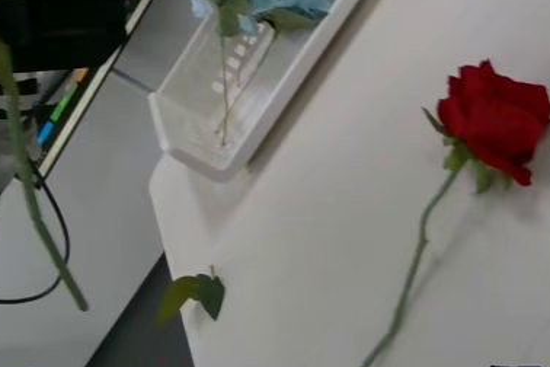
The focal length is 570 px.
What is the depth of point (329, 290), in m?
0.518
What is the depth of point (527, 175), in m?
0.388
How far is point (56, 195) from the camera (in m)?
2.670
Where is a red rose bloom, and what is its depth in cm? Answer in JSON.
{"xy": [504, 124], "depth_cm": 38.5}
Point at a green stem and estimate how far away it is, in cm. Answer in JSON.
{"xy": [399, 315], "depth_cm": 43.3}
